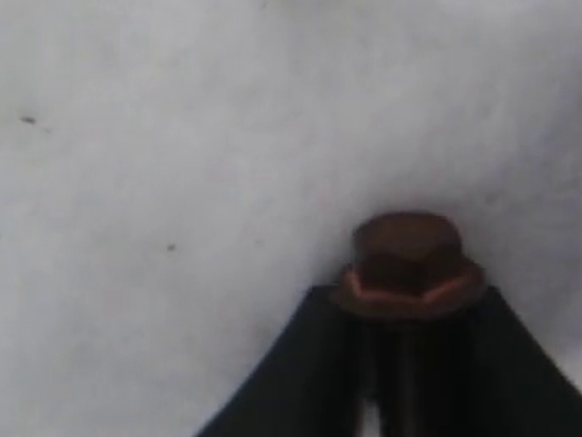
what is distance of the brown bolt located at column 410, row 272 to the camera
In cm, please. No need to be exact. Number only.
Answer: 10
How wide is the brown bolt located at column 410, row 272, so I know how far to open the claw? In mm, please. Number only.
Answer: 17
